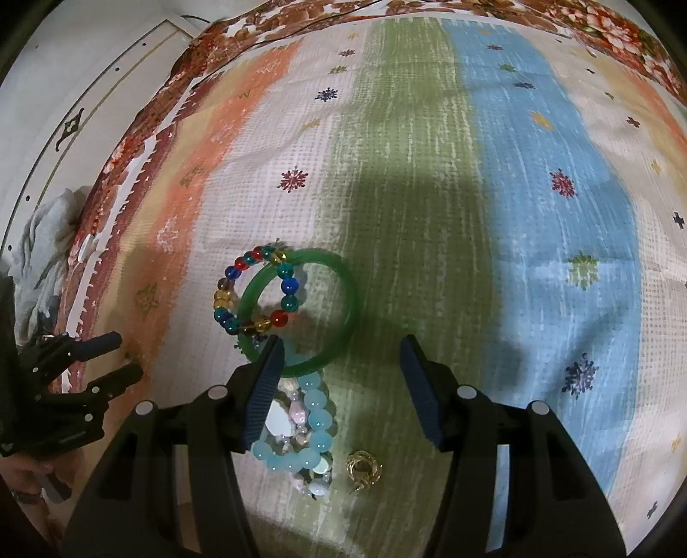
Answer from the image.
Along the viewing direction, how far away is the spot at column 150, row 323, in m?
Around 0.185 m

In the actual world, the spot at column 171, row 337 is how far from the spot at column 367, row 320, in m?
Around 0.154 m

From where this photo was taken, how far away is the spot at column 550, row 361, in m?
Around 0.096 m

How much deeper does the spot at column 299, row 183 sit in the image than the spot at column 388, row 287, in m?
Around 0.044 m

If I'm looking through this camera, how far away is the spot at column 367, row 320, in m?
Around 0.135 m

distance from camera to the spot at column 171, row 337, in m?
Around 0.172 m

